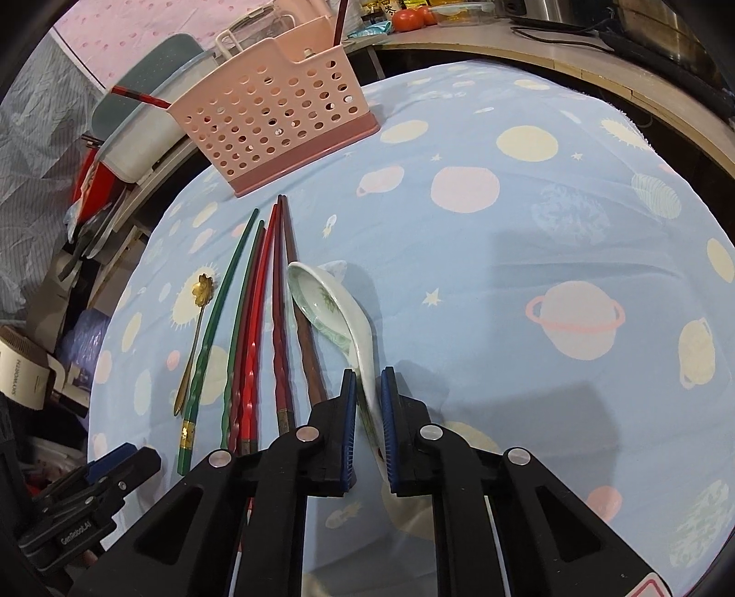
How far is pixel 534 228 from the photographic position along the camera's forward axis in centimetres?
13.7

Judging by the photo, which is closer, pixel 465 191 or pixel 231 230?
pixel 465 191

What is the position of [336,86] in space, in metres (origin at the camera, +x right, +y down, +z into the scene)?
(-0.032, -0.213, 0.210)

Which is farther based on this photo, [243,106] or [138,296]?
[138,296]

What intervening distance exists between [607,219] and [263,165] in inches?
12.36

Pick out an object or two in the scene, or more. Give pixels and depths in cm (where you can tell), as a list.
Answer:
- white bin (143, 133)
- white ceramic spoon (329, 306): 15.1 cm

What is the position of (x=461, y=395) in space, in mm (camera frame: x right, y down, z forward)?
(39, 36, 112)

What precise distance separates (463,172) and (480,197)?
0.102 feet

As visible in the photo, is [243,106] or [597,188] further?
[243,106]

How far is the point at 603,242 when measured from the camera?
0.381ft

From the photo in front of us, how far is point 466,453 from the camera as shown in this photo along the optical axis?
6.4cm

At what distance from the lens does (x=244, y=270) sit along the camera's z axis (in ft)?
0.70

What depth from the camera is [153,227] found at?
573mm

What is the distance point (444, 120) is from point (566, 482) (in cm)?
29.2

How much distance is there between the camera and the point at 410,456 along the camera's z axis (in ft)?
0.22

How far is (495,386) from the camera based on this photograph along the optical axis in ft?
0.36

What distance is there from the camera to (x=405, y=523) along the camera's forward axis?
0.09 metres

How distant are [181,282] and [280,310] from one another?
0.543 feet
